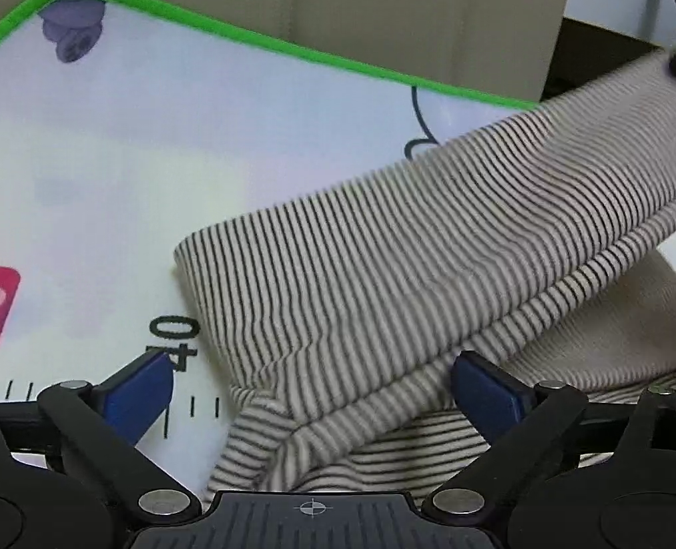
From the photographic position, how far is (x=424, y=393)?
0.146 meters

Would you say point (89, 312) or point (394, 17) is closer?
point (89, 312)

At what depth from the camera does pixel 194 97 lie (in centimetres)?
30.5

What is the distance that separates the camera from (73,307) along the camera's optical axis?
20.5cm

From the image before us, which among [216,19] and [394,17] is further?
[394,17]

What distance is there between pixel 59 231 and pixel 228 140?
0.405 ft

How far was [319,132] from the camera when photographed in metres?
0.332

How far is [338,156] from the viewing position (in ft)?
1.072

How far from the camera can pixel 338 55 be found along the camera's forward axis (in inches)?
15.01

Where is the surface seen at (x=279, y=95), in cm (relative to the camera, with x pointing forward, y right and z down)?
(33.2, -4.1, -12.5)

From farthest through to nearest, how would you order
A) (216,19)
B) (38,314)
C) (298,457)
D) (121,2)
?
(216,19), (121,2), (38,314), (298,457)

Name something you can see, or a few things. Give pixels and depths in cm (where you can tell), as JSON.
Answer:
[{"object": "beige black-striped knit garment", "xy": [376, 290]}, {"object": "mat", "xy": [9, 170], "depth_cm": 24.0}]

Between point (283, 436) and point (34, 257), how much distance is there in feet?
0.544

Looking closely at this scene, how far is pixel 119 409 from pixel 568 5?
0.715 metres

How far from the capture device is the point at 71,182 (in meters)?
0.252

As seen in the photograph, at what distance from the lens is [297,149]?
31.9cm

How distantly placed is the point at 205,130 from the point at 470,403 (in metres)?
0.245

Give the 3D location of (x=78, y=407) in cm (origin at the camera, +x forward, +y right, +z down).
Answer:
(8.4, -4.9, 2.6)
